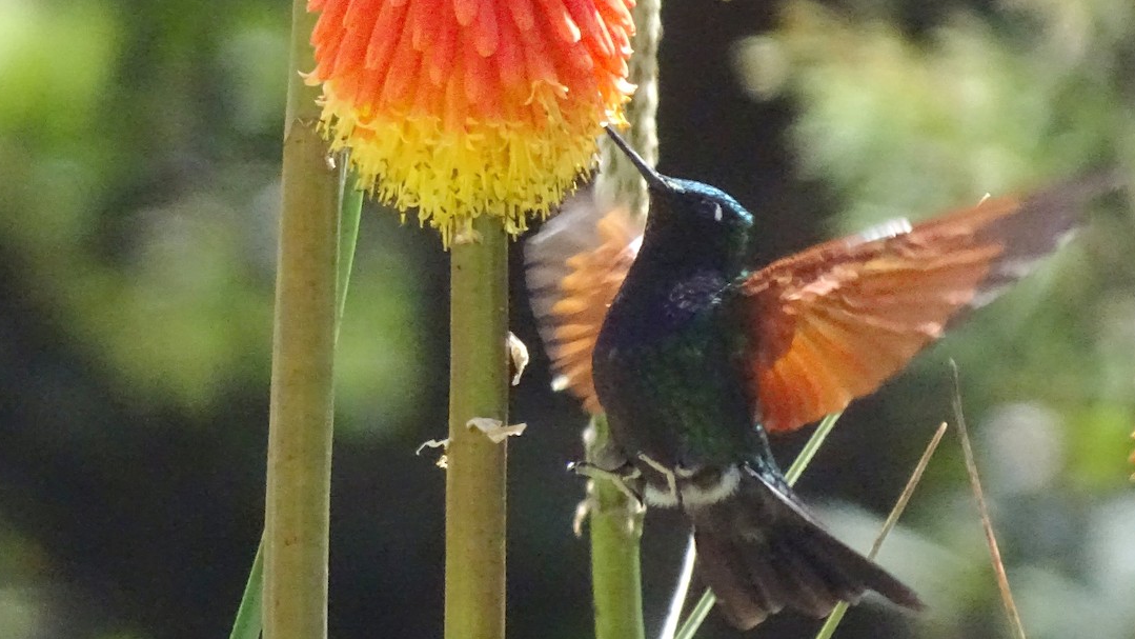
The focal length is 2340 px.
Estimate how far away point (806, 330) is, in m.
0.432
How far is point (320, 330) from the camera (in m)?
0.302
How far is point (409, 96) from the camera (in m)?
0.329
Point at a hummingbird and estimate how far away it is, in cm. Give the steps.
Pixel: (757, 355)
Endpoints: (611, 425), (1107, 183)
Span in pixels = √((1107 − 611)² + (425 − 183)²) = 552 px
Real span ≈ 10.3 cm
Distance = focal length × real span ÷ span in pixels = 2340 × 10.3 ÷ 552 = 43.7 cm
